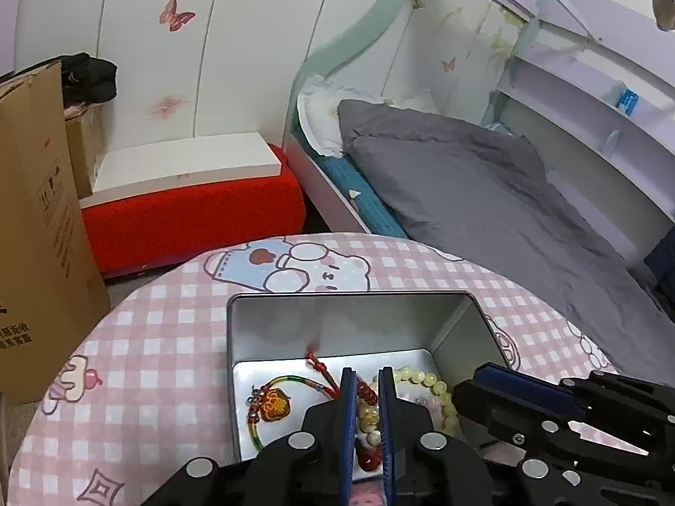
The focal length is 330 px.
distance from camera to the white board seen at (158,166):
0.841 metres
